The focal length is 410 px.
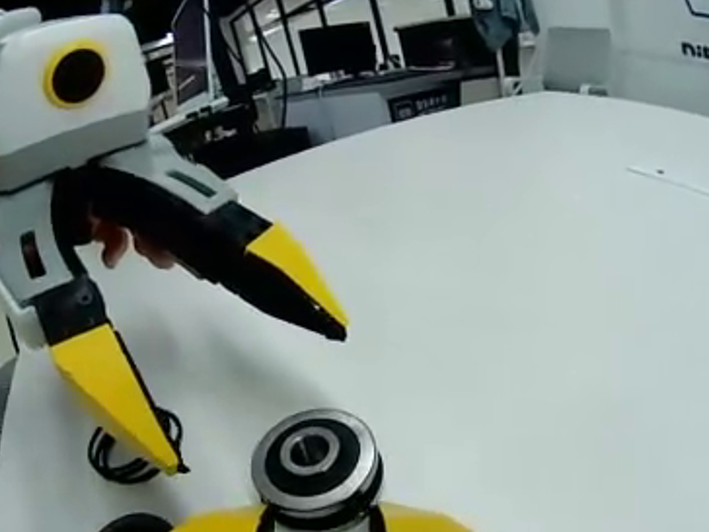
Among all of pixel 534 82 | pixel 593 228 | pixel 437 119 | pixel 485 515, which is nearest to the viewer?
pixel 485 515

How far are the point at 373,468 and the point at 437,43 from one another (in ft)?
8.737

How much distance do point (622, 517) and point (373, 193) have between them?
1.134ft

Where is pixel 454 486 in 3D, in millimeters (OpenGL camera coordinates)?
(35, -71, -119)

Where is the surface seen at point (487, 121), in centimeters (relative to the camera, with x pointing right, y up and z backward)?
(22.4, 24.1, -63.3)

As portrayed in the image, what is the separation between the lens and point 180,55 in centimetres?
72.6

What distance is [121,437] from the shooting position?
98mm

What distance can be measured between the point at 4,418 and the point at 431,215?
350 millimetres

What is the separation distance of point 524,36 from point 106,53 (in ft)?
7.750

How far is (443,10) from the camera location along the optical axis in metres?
2.995

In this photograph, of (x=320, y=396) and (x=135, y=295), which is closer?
(x=320, y=396)

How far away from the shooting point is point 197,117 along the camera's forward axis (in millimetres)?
581

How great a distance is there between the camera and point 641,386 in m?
0.135

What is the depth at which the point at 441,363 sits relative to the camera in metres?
0.174

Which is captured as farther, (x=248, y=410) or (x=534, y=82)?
(x=534, y=82)

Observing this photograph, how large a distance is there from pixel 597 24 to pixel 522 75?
572 millimetres

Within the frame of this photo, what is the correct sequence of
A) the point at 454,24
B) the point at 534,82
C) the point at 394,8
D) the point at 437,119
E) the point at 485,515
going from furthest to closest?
1. the point at 394,8
2. the point at 454,24
3. the point at 534,82
4. the point at 437,119
5. the point at 485,515

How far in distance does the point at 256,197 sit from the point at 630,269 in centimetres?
39.3

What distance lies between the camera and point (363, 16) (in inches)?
141.65

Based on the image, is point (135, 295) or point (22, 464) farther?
point (135, 295)

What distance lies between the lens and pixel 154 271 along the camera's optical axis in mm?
339

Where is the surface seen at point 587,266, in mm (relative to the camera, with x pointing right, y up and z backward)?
(140, 4, -220)

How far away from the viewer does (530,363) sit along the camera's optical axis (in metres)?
0.162
